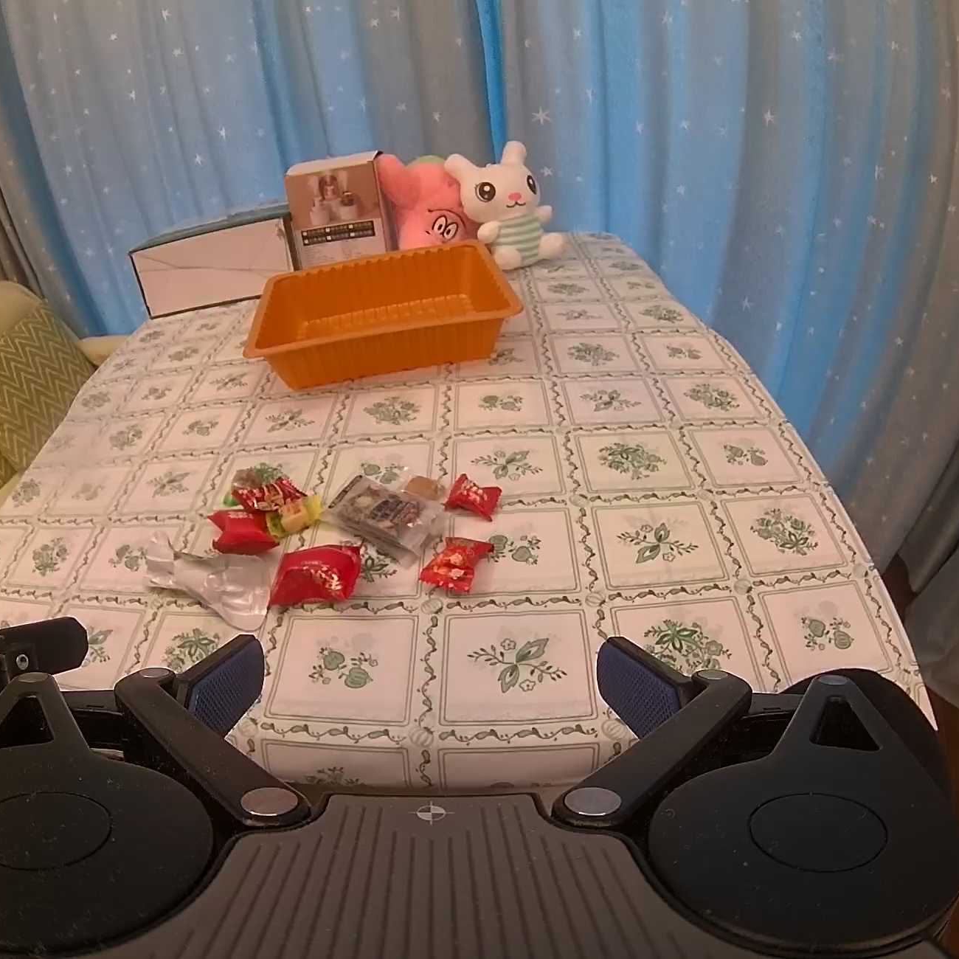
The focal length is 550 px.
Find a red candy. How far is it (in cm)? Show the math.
Pixel: (322, 574)
Opposite edges: (312, 547), (317, 601)
Span in the image = sqrt((317 - 312)**2 + (601 - 547)**2) = 54 px
True span ~ 3.5 cm
Depth = focal length * true span / span in the image = 550 * 3.5 / 54 = 35.6 cm
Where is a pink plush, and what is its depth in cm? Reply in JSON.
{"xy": [421, 191], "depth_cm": 70.7}
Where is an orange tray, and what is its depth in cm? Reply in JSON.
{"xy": [392, 294], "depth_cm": 65.8}
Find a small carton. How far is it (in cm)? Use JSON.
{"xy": [335, 198], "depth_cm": 69.5}
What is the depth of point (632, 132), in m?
0.752
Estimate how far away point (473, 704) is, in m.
0.290
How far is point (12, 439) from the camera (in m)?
1.082
